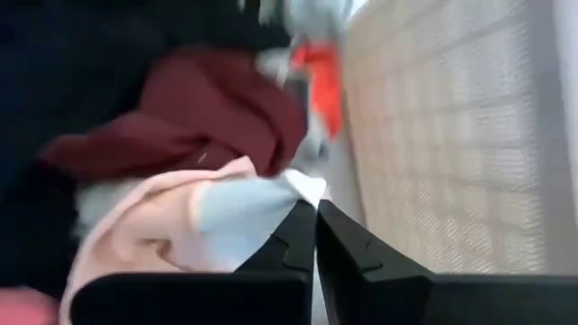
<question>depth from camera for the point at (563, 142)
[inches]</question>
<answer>About 5.8 in</answer>
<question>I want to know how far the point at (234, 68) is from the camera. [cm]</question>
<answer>About 20.3 cm</answer>
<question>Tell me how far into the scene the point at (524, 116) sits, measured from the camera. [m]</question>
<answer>About 0.160 m</answer>
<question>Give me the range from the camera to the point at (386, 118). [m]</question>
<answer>About 0.276 m</answer>
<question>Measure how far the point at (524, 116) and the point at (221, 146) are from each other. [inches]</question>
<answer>About 6.8 in</answer>
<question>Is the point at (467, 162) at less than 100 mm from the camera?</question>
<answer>Nope</answer>
